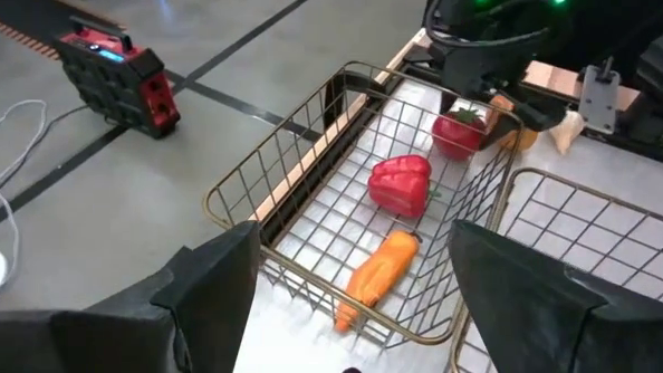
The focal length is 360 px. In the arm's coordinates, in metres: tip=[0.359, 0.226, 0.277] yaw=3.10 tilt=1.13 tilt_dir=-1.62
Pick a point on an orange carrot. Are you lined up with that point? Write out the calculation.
Orange carrot: at (376, 275)
Where the gripper would land if it went straight down: below the picture
Gap right in the picture: about 0.050 m
Gap up in the picture: about 0.117 m
Picture right, in the arm's axes = (cos(yaw), sin(yaw)) = (cos(3.10), sin(3.10)) = (-0.999, 0.042)
Picture up, in the arm's axes = (-sin(yaw), cos(yaw)) = (-0.042, -0.999)
Move = gap right * picture right + gap up * picture up = 0.050 * (-0.999, 0.042) + 0.117 * (-0.042, -0.999) = (-0.055, -0.115) m
Target = tip + move = (0.359, 0.226) + (-0.055, -0.115) = (0.304, 0.111) m
Length of the move = sqrt((-0.055)^2 + (-0.115)^2) = 0.127 m
Lined up (within 0.02 m)? 0.127 >= 0.02, so no
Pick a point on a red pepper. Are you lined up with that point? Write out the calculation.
Red pepper: at (400, 183)
Where the gripper would land if it went straight down: below the picture
Gap right in the picture: about 0.085 m
Gap up in the picture: about 0.223 m
Picture right, in the arm's axes = (cos(yaw), sin(yaw)) = (cos(3.10), sin(3.10)) = (-0.999, 0.042)
Picture up, in the arm's axes = (-sin(yaw), cos(yaw)) = (-0.042, -0.999)
Move = gap right * picture right + gap up * picture up = 0.085 * (-0.999, 0.042) + 0.223 * (-0.042, -0.999) = (-0.094, -0.219) m
Target = tip + move = (0.359, 0.226) + (-0.094, -0.219) = (0.265, 0.007) m
Length of the move = sqrt((-0.094)^2 + (-0.219)^2) = 0.238 m
Lined up (within 0.02 m)? 0.238 >= 0.02, so no
